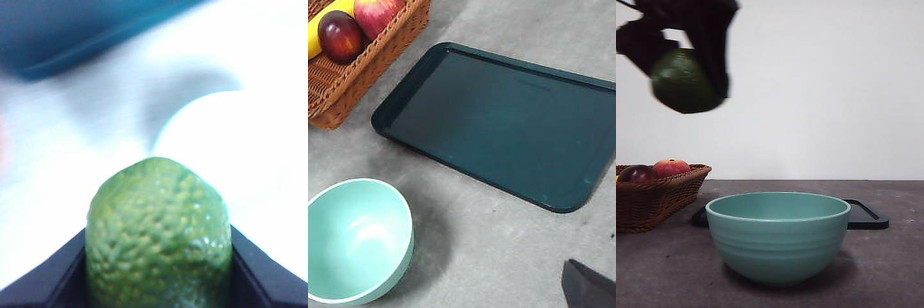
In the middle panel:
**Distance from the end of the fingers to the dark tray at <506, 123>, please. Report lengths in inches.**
13.9 in

